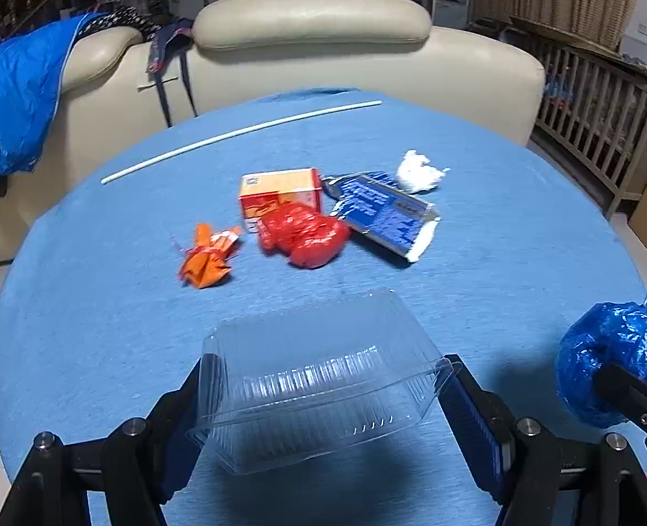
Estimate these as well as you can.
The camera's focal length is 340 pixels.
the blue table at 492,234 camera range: 34 cm
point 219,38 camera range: 55 cm
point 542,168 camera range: 47 cm
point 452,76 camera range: 65 cm
